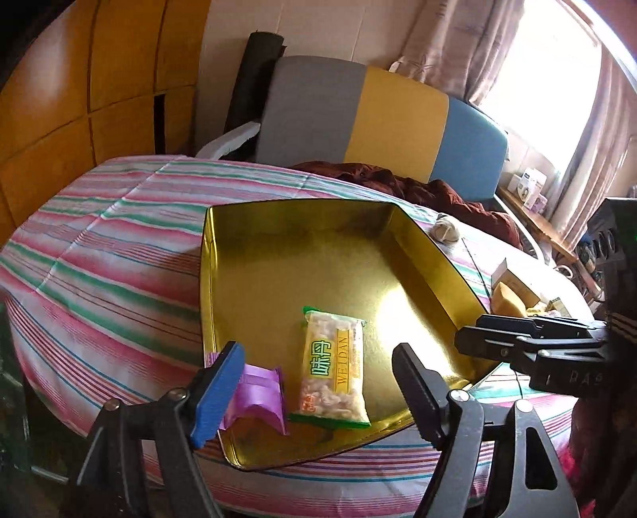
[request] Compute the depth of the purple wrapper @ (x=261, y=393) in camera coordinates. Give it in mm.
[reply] 152 millimeters.
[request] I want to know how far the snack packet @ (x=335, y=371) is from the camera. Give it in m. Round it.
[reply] 0.18 meters.
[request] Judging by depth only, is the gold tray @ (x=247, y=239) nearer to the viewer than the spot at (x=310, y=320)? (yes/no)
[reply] No.
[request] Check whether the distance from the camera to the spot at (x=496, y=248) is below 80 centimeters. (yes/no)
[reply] Yes.
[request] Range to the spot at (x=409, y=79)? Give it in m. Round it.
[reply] 0.72 meters.
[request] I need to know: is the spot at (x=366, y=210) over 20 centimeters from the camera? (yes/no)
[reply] Yes.
